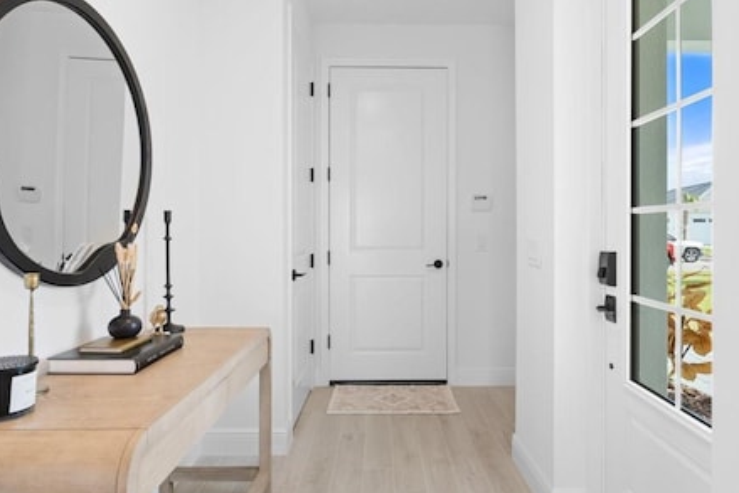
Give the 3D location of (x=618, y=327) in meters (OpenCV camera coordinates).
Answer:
(0.88, 0.28, 2.10)

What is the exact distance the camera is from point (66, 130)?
1.80 m

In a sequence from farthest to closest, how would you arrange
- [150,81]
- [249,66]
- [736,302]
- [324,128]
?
[324,128]
[249,66]
[150,81]
[736,302]

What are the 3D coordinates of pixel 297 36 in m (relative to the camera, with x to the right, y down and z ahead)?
(-0.42, -1.24, 3.53)

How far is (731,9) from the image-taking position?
1.10 metres

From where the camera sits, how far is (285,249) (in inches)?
122

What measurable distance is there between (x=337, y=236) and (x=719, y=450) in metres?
3.34

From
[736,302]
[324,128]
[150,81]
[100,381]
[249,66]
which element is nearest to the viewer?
[736,302]

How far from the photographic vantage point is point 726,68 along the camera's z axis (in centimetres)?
112

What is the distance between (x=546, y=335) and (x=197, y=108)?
197cm

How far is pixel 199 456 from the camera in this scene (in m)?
3.04

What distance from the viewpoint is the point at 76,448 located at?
45.0 inches

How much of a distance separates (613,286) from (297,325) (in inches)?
75.7

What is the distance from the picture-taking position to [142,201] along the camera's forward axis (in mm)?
2292

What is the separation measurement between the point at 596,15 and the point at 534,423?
5.49ft

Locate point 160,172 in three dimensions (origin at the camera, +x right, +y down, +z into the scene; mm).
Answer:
(-883, -316, 2583)

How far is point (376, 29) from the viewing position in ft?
14.0

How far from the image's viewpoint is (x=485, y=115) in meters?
4.33

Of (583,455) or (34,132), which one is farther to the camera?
(583,455)

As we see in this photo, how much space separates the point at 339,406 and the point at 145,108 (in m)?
2.26

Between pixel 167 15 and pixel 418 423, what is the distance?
2.51 metres

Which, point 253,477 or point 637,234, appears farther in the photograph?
point 253,477

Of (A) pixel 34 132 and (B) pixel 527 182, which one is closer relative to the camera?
(A) pixel 34 132
